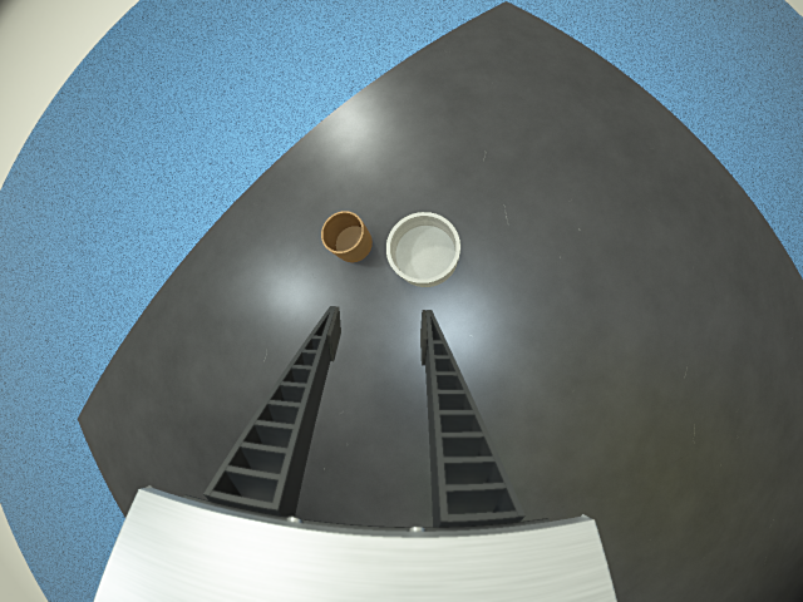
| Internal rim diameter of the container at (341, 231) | 0.03 meters |
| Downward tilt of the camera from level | 77° |
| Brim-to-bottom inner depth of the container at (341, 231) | 0.03 meters |
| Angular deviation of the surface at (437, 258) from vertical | 90° |
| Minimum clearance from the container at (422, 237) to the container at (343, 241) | 0.02 meters |
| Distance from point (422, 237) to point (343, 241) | 0.07 meters |
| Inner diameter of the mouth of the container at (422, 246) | 0.05 meters |
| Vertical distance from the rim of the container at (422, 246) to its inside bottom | 0.02 meters |
